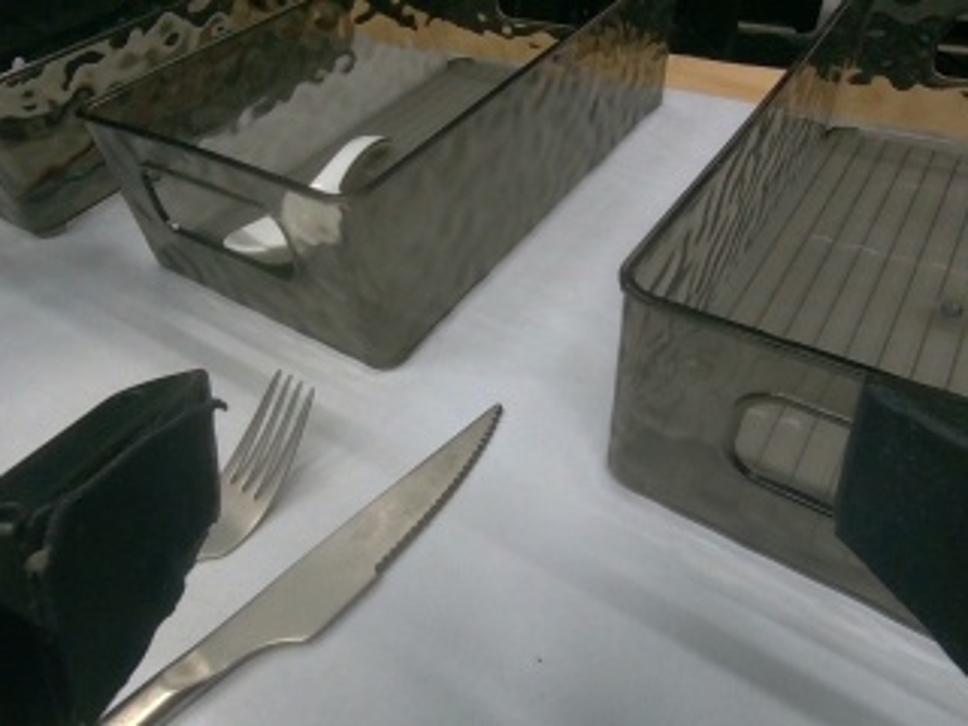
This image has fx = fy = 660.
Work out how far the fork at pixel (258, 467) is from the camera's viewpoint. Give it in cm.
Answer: 21.4
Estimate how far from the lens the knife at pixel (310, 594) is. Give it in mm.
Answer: 187
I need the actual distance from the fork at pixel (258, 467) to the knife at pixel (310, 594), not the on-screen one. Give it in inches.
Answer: 1.9
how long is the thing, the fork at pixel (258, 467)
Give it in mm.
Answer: 60
